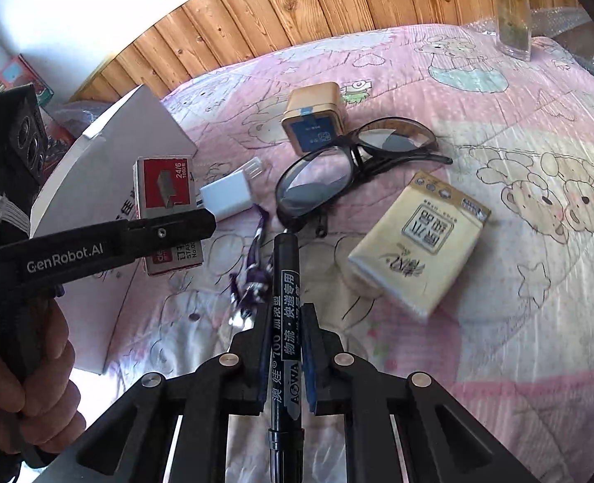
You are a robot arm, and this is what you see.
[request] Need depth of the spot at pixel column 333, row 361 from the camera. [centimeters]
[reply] 7.9 centimeters
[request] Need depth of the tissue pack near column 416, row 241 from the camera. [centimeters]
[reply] 12.1 centimeters
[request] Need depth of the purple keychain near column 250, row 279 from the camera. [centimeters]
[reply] 16.1 centimeters
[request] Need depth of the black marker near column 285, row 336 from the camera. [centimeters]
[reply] 10.7 centimeters
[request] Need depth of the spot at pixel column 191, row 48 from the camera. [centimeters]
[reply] 44.0 centimeters
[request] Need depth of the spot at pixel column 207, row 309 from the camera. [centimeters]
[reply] 17.7 centimeters
